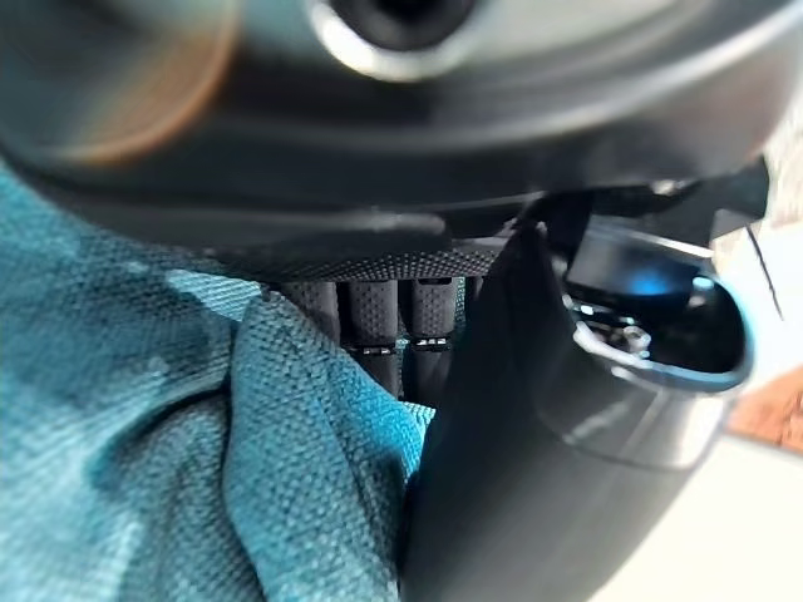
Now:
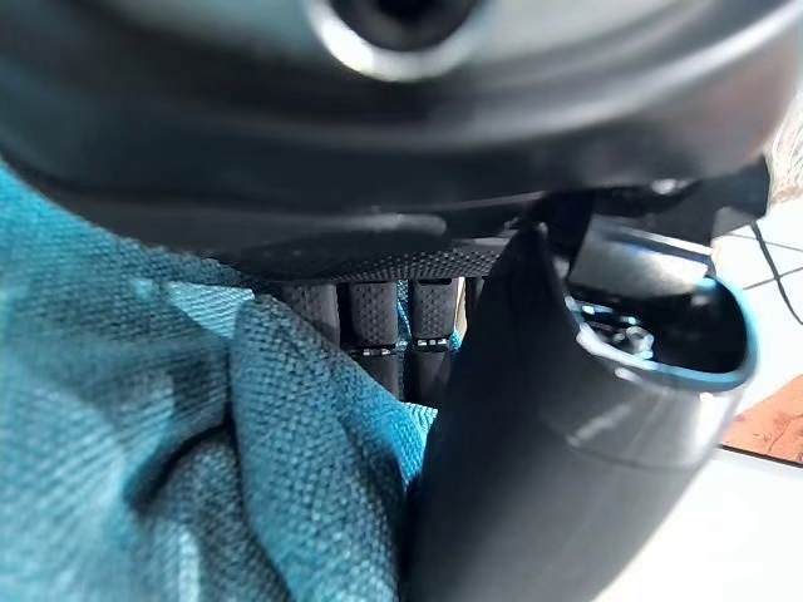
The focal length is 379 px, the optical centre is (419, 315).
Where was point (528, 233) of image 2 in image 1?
on the gripper
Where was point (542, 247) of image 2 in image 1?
on the gripper
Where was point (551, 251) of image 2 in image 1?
on the gripper
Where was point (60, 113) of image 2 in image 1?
on the gripper
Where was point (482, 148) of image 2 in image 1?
on the gripper
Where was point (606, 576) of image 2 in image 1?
on the gripper
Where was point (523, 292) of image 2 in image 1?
on the gripper
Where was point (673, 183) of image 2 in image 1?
on the gripper
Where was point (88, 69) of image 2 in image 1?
on the gripper
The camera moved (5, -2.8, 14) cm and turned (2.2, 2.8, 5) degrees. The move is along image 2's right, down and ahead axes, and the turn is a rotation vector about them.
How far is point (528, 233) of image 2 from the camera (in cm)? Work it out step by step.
Match in image 1: it moves with the camera, so can't triangulate
Depth ≈ 6.6 cm
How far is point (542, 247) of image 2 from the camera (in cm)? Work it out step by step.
Match in image 1: it moves with the camera, so can't triangulate
Depth ≈ 6.3 cm
